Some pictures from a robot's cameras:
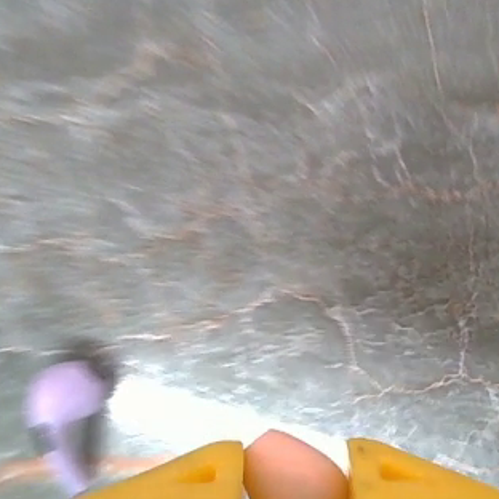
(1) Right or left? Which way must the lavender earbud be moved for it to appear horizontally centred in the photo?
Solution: right
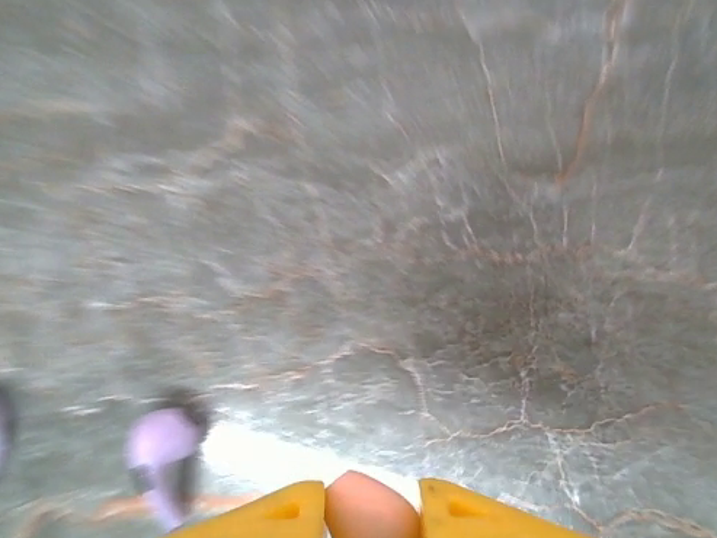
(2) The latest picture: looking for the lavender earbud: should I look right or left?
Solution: left
